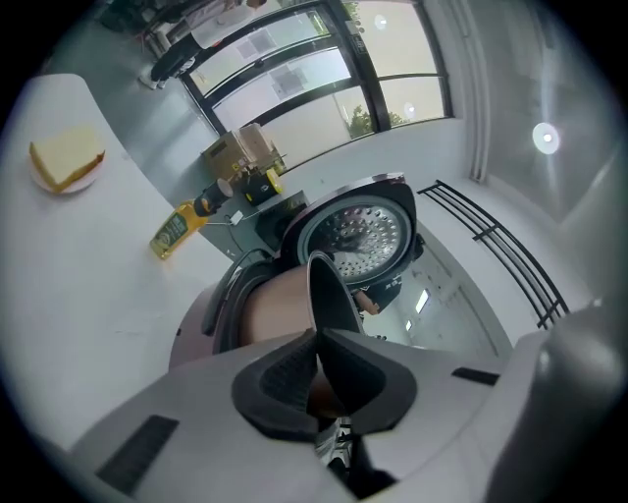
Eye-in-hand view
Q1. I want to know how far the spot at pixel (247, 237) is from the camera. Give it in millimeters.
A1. Approx. 1810 mm

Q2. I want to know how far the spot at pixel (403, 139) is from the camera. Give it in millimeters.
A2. Approx. 2025 mm

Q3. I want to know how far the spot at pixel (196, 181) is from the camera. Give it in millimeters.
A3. Approx. 1205 mm

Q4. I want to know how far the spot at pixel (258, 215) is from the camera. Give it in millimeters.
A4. Approx. 2289 mm

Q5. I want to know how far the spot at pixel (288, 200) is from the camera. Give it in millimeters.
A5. Approx. 2165 mm

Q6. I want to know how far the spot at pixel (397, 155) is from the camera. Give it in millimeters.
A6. Approx. 2202 mm

